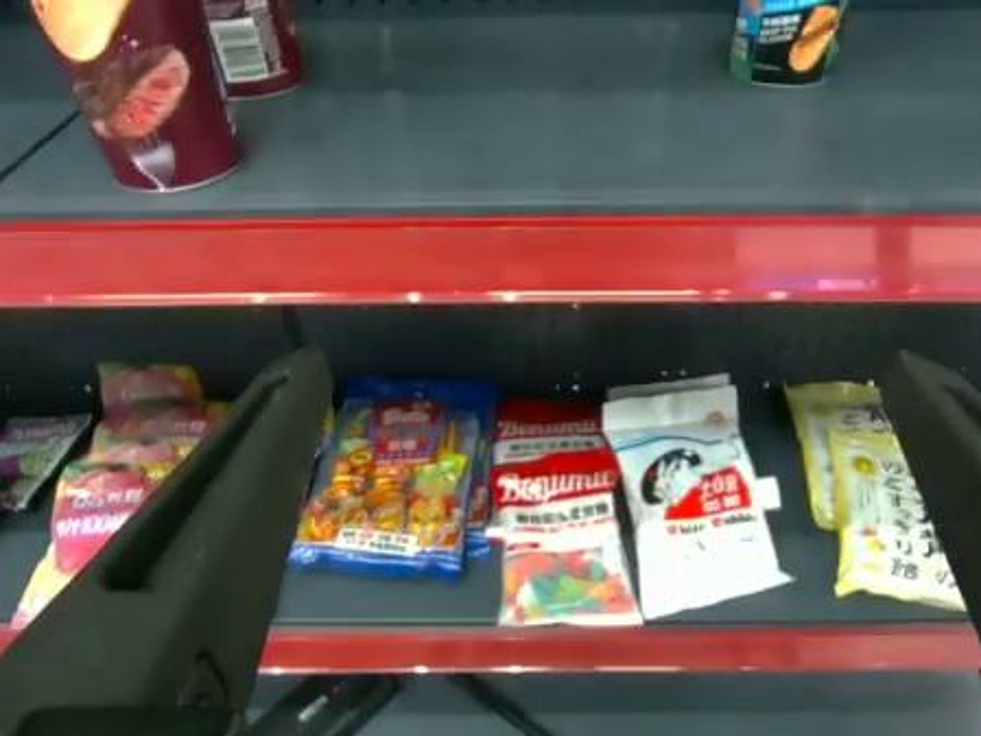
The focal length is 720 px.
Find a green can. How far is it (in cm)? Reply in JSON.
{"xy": [805, 44], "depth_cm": 41.6}
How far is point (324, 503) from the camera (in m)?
0.684
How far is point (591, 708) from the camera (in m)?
0.958
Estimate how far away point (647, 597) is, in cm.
63.9
